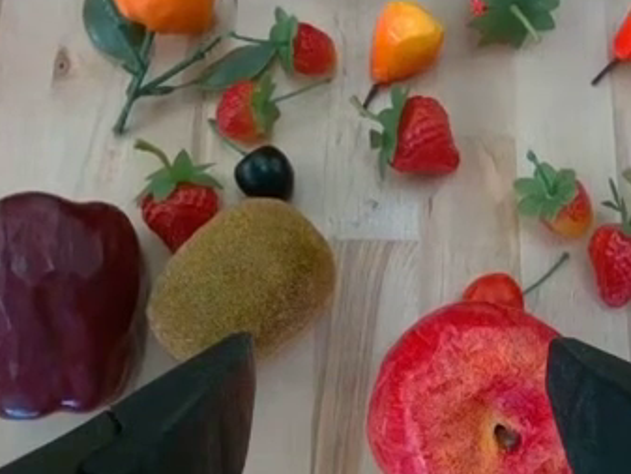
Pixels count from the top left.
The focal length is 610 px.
Q1. Tell me which way, left or right, the TCP should go for the big red fruit seen at [474, 409].
[A] left
[B] right
A1. B

Q2. How far ahead of your fingertips is the big red fruit seen at [474, 409], counting only the way the gripper faces?
[A] 0.030 metres
[B] 0.015 metres
[C] 0.061 metres
A2. C

Q3. Which direction, up or down in its own view, must the hand go to point right at the big red fruit seen at [474, 409]?
[A] down
[B] up
A3. A

